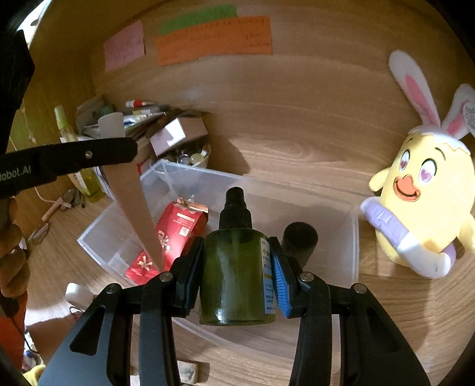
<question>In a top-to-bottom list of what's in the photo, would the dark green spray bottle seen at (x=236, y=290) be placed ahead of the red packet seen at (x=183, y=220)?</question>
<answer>No.</answer>
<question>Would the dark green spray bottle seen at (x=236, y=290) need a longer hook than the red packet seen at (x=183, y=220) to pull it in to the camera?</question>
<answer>No.</answer>
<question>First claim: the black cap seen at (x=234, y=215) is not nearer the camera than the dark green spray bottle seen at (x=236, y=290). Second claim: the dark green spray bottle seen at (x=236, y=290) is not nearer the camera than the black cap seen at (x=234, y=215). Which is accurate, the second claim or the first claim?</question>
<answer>The first claim.</answer>
